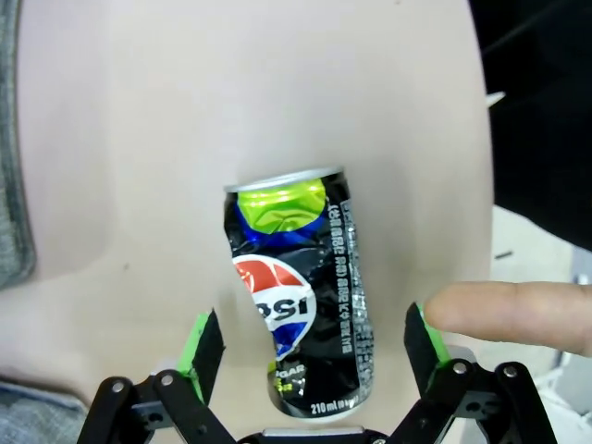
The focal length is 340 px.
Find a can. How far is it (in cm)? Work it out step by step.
Location: (289, 222)
Edge pixels: (256, 306), (361, 287)
Size in the image = sqrt((361 - 256)**2 + (306 - 287)**2) = 107 px
Real size ~ 4.1 cm
Distance from the camera = focal length * real size / size in the image = 340 * 4.1 / 107 = 13.0 cm
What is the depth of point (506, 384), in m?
0.079
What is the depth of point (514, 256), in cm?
114.0
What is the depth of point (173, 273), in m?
0.170
